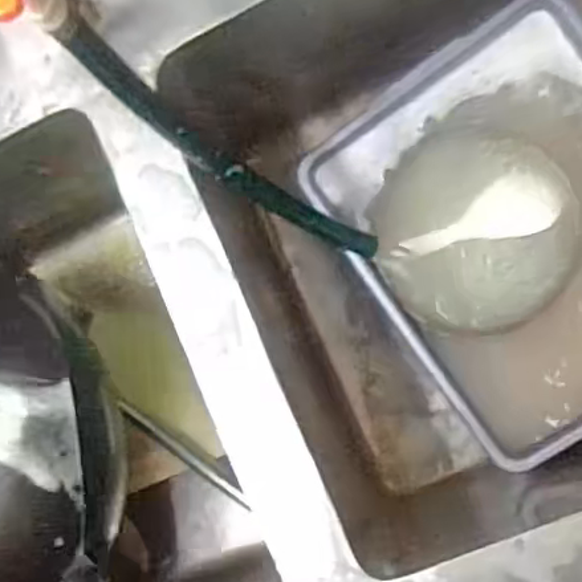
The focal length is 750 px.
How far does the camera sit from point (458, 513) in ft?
2.710

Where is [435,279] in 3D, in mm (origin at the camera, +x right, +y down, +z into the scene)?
(147, -10, 766)

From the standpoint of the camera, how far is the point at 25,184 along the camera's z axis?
870 millimetres

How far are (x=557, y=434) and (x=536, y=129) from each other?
0.300m

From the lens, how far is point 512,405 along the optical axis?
73.7 cm

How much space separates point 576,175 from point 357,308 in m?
0.268

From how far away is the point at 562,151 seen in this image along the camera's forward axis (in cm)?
75.8

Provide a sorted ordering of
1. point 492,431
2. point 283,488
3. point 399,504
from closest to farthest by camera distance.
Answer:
point 283,488 < point 492,431 < point 399,504

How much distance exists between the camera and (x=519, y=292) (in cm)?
75.7

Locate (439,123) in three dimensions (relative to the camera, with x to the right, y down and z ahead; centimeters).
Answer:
(14.9, -16.5, 77.5)

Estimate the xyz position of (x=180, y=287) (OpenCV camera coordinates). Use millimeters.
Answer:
(-88, -2, 600)

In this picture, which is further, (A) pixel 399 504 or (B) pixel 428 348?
(A) pixel 399 504

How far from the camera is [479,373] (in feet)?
2.463

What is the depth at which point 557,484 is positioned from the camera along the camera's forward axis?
2.344ft

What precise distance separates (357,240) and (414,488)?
33.3 centimetres

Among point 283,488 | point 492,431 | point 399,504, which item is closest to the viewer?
point 283,488

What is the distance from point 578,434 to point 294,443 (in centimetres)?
30.6

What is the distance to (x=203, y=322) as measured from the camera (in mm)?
595

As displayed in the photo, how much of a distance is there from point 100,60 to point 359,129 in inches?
14.18

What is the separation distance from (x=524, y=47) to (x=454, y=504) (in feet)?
1.588

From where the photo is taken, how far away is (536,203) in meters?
0.760

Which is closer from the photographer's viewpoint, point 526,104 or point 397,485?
point 526,104
